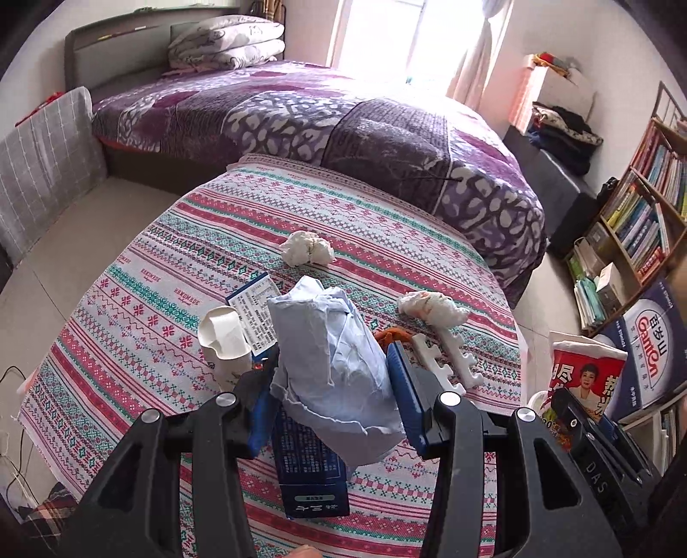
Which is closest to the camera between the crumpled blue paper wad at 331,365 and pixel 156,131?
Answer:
The crumpled blue paper wad at 331,365.
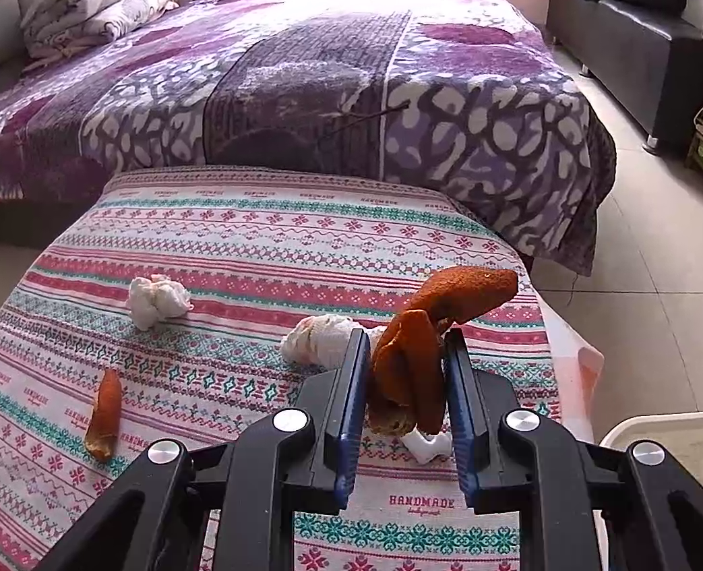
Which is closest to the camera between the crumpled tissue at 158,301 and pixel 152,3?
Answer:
The crumpled tissue at 158,301.
